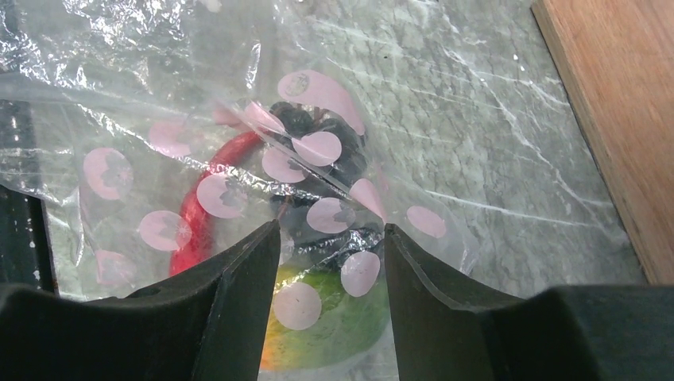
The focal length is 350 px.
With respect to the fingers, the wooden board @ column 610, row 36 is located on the right.
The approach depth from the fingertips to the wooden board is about 0.19 m.
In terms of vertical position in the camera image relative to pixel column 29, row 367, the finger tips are further up.
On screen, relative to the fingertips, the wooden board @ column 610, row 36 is higher.
